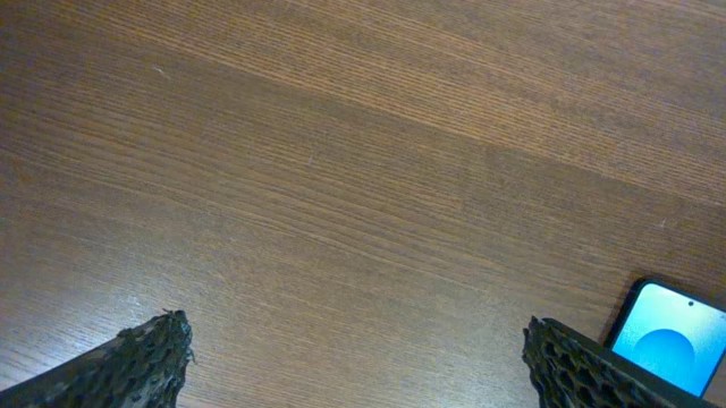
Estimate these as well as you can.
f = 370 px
Prompt: My fingers vs the phone @ (669,329): how far apart, left to right? Reply in plain English.
Response: Close to 223 millimeters right.

Prompt: How far must the end effector move forward until its tips are level with the phone @ (669,329)? Reply in plain English.
Response: Close to 128 millimeters.

